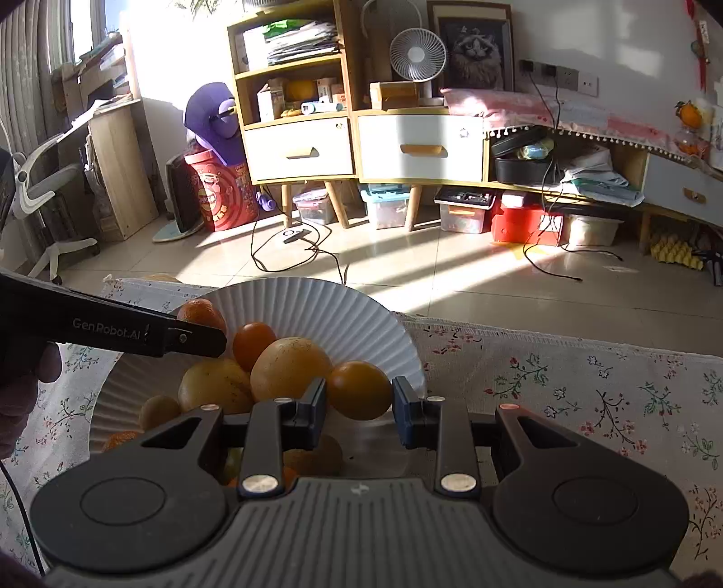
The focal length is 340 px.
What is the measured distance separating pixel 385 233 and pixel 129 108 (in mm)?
1527

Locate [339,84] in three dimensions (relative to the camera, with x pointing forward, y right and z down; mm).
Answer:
(926, -61, -729)

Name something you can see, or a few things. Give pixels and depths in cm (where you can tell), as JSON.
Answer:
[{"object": "plate", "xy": [316, 308], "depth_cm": 23.7}, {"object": "mandarin", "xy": [200, 312]}]

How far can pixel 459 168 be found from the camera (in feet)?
2.92

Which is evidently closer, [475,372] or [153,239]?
[475,372]

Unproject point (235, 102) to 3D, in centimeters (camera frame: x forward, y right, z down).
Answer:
(96.1, -43.0, -71.5)

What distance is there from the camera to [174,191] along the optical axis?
1119 mm

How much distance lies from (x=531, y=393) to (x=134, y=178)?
1.93m

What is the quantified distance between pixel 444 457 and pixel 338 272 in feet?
2.85

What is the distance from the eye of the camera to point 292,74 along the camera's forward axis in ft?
3.07

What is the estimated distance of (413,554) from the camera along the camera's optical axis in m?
0.04

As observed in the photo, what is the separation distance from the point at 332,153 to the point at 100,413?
3.157 feet

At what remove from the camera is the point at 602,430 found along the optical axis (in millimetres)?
161

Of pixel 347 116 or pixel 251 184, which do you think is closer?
pixel 347 116

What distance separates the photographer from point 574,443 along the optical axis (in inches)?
2.51

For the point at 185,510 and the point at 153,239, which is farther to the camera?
the point at 153,239

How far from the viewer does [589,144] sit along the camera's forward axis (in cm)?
76.1

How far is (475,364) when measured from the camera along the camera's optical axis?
8.62 inches
